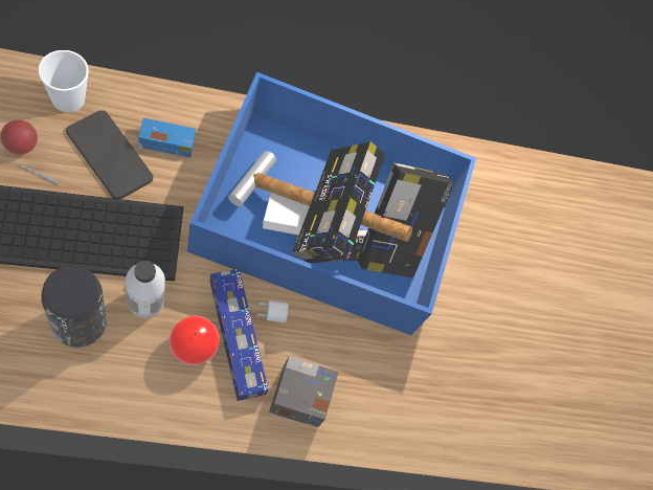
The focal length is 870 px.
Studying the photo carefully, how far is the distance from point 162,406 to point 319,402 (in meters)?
0.24

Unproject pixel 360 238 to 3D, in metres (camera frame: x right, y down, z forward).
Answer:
(0.058, -0.012, 1.467)

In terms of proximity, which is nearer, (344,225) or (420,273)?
(344,225)

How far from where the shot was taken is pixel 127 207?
143.7 cm

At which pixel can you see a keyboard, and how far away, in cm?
[80, 231], 140.7 cm

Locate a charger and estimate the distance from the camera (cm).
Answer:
(275,311), 140.9 cm

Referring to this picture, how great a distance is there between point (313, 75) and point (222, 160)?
3.582 feet

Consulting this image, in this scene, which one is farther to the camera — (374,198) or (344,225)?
(374,198)

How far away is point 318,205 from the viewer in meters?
1.40

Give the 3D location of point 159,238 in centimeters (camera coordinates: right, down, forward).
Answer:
(-27.2, -1.1, 142.8)

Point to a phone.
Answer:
(109, 154)

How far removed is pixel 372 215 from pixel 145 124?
420 millimetres

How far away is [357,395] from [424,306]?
0.18m

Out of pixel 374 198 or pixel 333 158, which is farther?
pixel 374 198

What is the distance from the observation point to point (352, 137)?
153.0cm

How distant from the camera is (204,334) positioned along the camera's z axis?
132.7 centimetres

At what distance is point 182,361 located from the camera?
4.400 feet

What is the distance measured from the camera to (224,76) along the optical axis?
2.36m

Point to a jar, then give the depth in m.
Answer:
[74,306], 1.223 m

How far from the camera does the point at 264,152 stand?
150.1 cm

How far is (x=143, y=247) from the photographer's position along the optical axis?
4.654 feet
